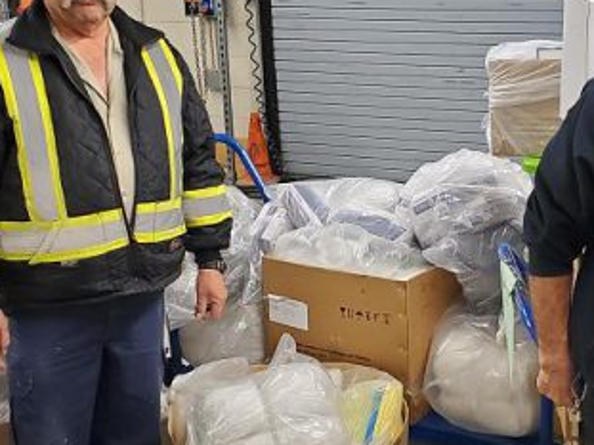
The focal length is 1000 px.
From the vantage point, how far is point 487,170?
2.80 m

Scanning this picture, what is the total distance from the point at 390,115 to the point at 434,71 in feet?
1.17

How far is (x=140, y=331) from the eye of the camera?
2.40 meters

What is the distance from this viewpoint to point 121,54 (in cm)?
225

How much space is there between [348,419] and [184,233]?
0.62m

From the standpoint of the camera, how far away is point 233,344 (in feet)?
10.1

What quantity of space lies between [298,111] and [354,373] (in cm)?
300

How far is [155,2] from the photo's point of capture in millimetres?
5705

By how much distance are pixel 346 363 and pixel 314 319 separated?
17 cm

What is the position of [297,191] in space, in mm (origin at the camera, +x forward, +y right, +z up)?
(3264, 2, 99)

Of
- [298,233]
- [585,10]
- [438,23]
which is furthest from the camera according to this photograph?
[438,23]

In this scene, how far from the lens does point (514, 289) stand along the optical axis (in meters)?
2.39

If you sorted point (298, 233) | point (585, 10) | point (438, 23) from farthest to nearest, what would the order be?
1. point (438, 23)
2. point (298, 233)
3. point (585, 10)

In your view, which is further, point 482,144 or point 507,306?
point 482,144

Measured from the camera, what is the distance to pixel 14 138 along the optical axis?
2143mm

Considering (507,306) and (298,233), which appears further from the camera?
(298,233)

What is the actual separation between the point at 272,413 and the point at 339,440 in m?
0.17

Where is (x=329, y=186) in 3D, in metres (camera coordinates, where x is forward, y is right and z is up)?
(3.36, 0.11, 0.12)

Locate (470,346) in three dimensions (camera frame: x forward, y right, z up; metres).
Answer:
(2.67, 0.47, -0.34)

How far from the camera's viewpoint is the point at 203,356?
3102mm

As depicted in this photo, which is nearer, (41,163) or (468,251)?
(41,163)

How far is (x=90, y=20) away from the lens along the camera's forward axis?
2168mm

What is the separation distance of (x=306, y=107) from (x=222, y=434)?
3300 mm
